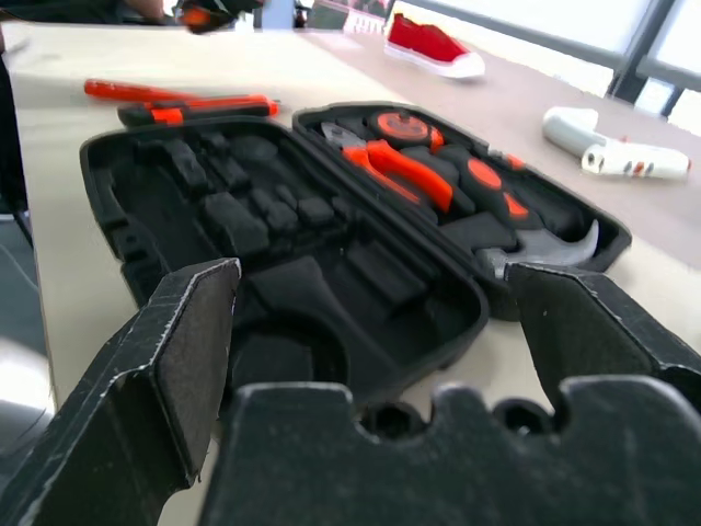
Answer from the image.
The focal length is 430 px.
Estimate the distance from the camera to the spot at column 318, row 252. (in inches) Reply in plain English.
I'd estimate 9.3 inches.
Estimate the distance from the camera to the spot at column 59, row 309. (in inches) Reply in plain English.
I'd estimate 7.8 inches.
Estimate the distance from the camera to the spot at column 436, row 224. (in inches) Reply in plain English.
I'd estimate 10.3 inches.
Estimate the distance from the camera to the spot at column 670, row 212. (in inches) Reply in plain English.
I'd estimate 15.2 inches.
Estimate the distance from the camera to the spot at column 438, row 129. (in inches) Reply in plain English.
I'd estimate 15.1 inches.
